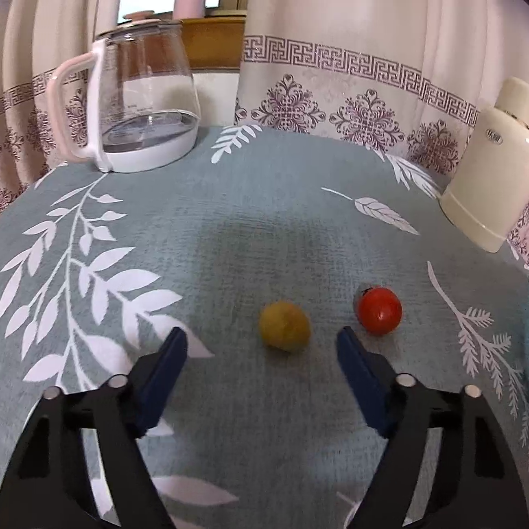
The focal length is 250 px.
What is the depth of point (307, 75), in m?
0.34
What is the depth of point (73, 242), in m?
0.17
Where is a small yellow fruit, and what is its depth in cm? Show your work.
Position in the image: (283, 326)
Edges: (260, 317), (310, 334)
Size in pixels = √((310 − 260)² + (334 − 317)²) = 53 px
Actual size ≈ 2.8 cm
Distance = focal length × actual size ÷ size in pixels = 250 × 2.8 ÷ 53 = 13.2 cm
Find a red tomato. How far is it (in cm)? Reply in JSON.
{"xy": [379, 305], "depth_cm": 13.8}
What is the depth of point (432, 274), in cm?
18.5
